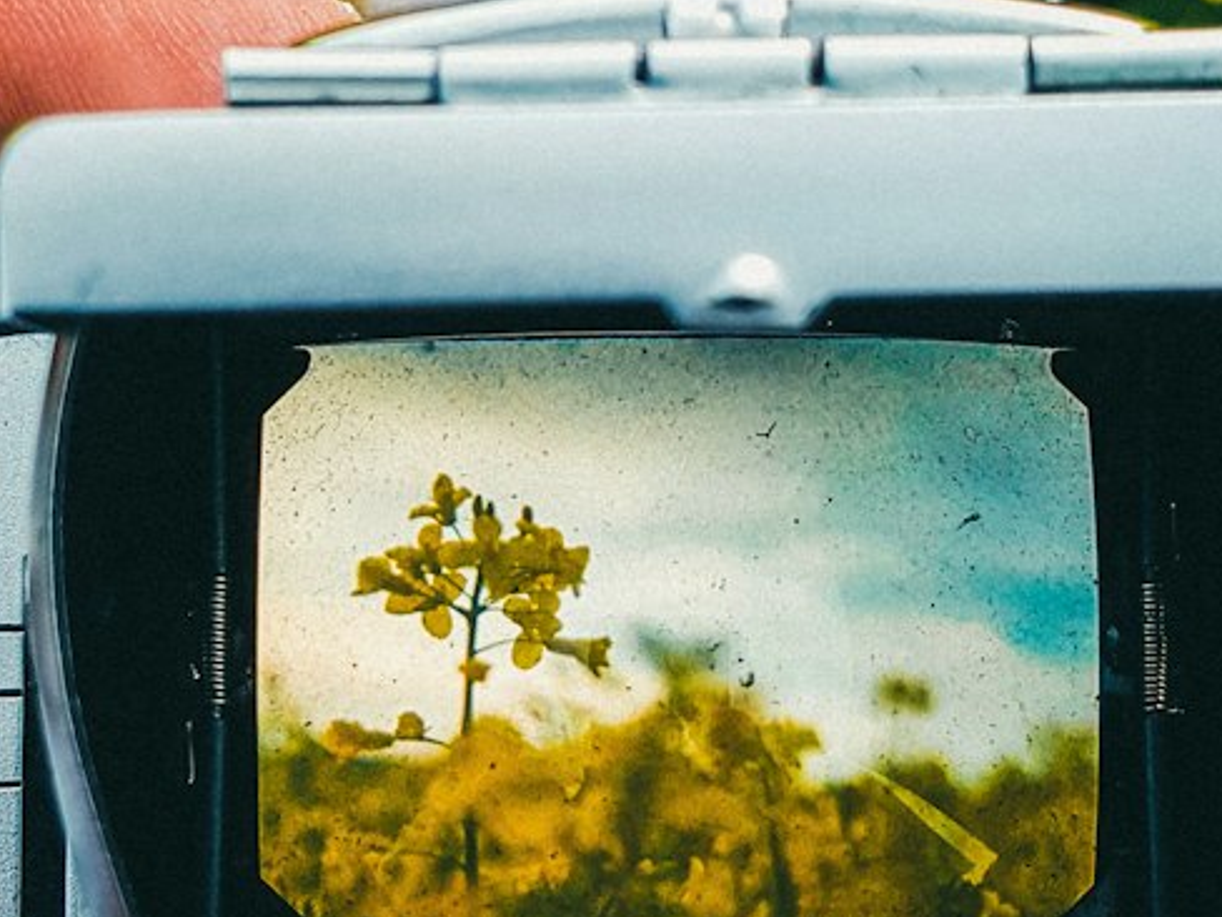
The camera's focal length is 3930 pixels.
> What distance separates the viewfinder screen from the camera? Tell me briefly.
It's roughly 18.1cm from the lens.
